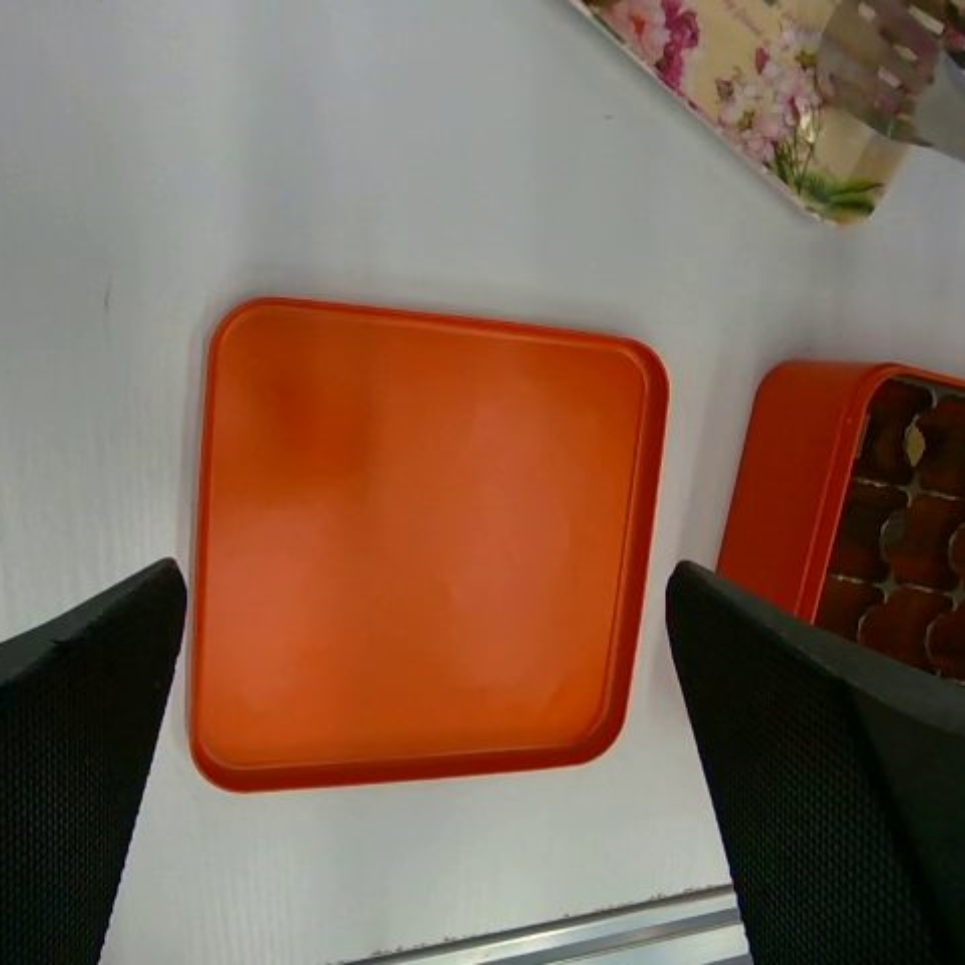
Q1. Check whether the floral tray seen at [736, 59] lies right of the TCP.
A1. Yes.

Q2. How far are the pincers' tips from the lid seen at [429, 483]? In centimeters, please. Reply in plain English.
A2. Straight-line range from the fingertips to the lid seen at [429, 483]: 16.3 centimeters.

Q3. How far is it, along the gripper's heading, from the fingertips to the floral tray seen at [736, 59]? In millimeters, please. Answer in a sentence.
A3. In the pointing direction, the distance still to close between the jaws and the floral tray seen at [736, 59] is 257 millimeters.

